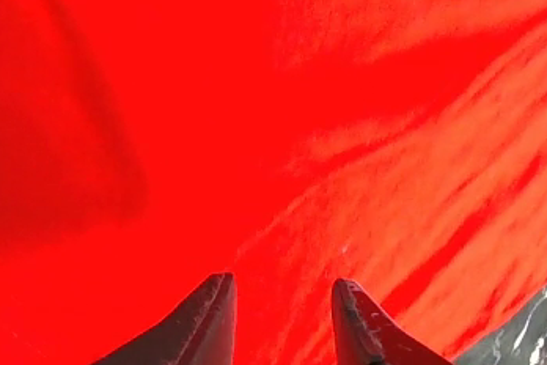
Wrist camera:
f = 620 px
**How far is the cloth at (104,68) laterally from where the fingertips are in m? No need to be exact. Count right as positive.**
-0.04

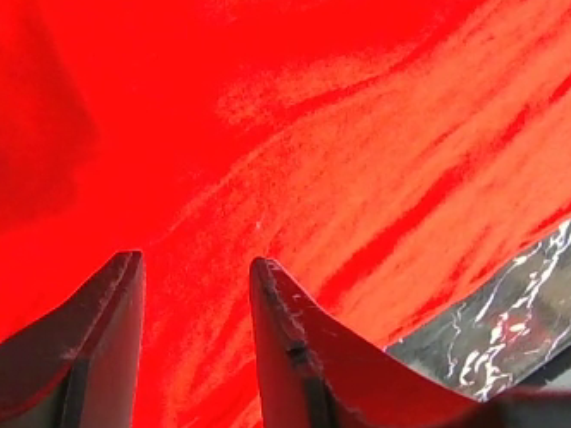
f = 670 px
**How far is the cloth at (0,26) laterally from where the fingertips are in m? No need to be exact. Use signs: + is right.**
-0.04

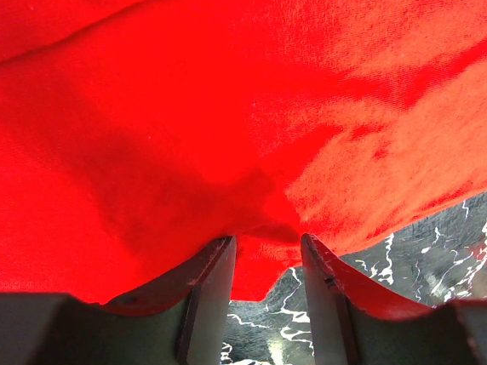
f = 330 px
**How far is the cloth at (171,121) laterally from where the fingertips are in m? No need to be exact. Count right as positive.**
-0.03

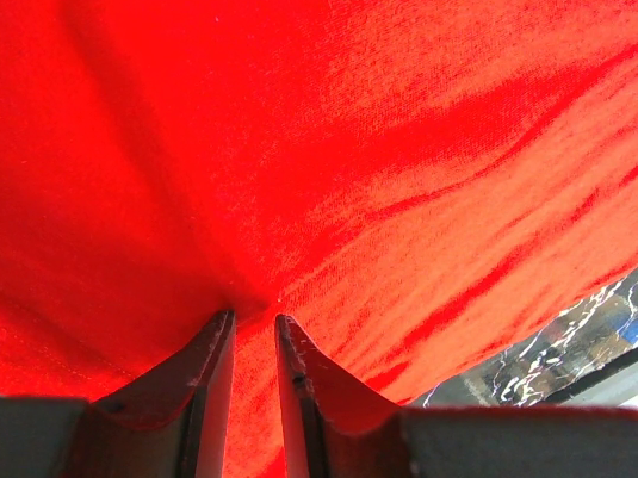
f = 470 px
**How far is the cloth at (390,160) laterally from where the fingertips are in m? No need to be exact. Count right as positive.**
0.04

